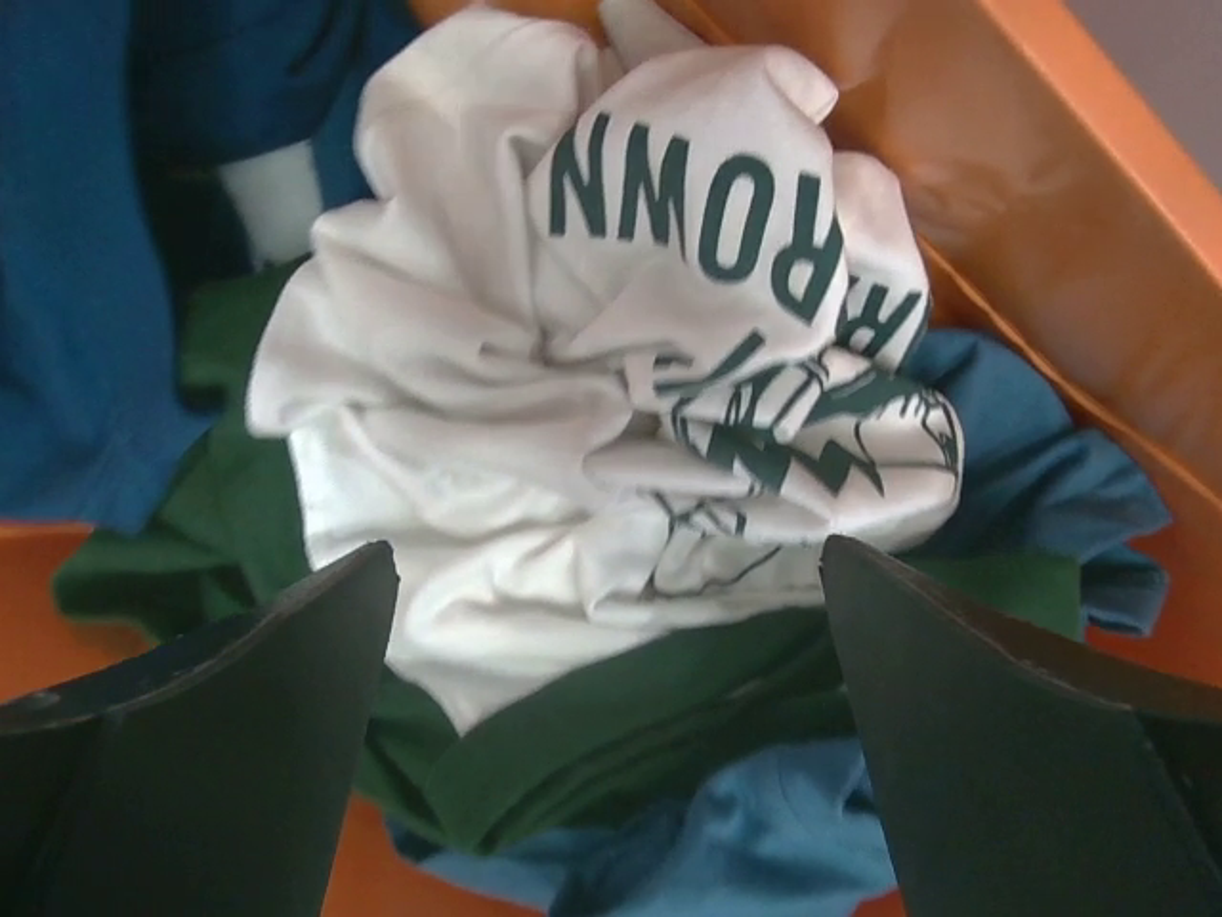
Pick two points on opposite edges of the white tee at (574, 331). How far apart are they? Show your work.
True size ≈ 16.9 cm
Edge pixels: (287, 435), (903, 212)
Size in the image = √((903 − 287)² + (435 − 212)²) = 655 px
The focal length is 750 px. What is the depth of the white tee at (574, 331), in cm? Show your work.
Depth = focal length × true size / size in the image = 750 × 16.9 / 655 = 19.4 cm
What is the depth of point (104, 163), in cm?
16.1
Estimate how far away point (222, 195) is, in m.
0.207
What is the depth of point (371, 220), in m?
0.182
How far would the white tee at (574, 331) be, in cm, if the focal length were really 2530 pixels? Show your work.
Depth = focal length × true size / size in the image = 2530 × 16.9 / 655 = 65.3 cm
